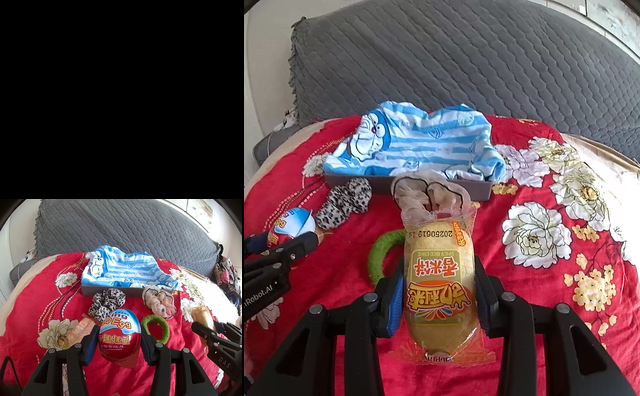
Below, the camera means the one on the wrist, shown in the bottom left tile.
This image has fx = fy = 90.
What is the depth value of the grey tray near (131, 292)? 27.3cm.
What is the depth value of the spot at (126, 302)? 26.6cm.
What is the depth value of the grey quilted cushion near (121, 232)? 51.4cm.
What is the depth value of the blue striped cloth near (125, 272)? 38.3cm.
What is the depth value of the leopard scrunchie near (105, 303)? 22.2cm.
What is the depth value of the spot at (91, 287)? 25.2cm.
